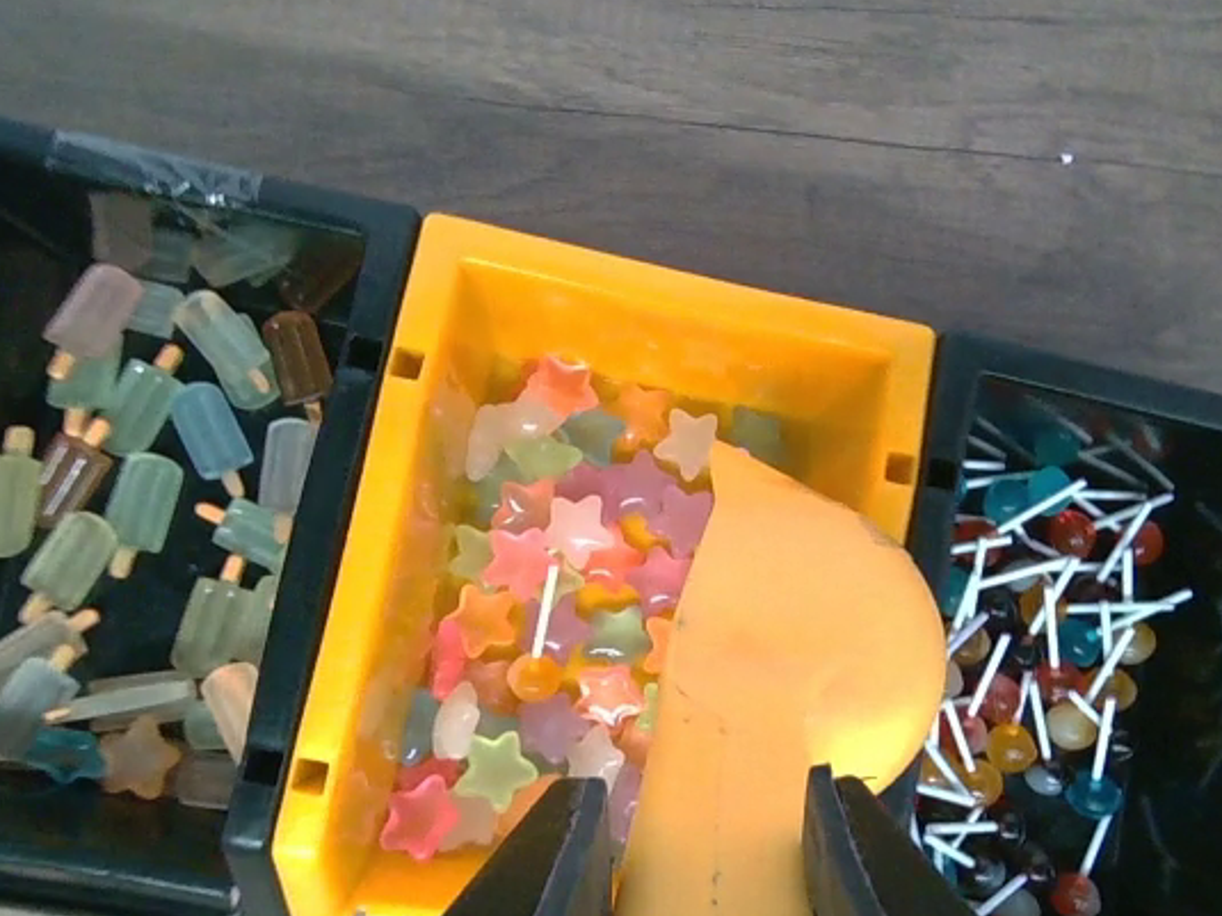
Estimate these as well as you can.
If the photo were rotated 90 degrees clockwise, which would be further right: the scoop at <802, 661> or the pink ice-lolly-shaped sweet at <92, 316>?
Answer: The pink ice-lolly-shaped sweet
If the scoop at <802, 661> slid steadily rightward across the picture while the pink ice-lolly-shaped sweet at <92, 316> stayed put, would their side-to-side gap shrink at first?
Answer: No
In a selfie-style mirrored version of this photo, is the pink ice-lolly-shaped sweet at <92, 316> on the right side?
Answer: Yes
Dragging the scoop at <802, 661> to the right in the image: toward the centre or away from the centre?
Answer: Away from the centre
